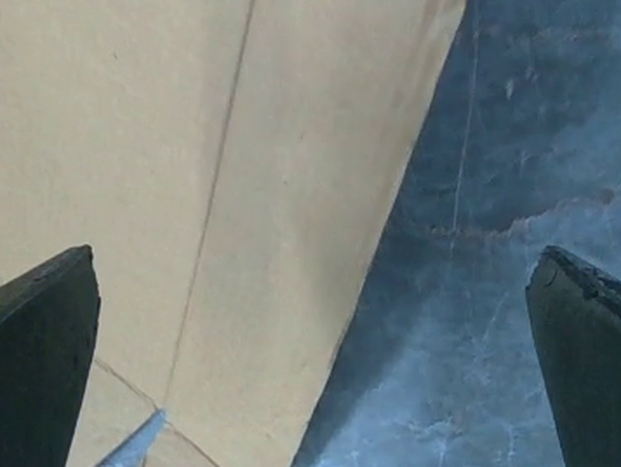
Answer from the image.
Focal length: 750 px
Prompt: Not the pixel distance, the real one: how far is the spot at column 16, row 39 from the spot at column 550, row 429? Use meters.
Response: 0.199

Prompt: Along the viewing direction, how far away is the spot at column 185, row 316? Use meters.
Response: 0.241

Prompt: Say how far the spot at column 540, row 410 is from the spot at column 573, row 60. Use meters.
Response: 0.103

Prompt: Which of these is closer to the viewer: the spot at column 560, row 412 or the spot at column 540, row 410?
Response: spot at column 560, row 412

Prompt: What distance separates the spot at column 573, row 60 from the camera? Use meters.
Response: 0.221

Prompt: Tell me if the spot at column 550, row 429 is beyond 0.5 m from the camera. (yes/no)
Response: No.

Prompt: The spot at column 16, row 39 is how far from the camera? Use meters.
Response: 0.231

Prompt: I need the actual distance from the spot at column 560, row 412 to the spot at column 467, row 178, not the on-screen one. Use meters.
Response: 0.109

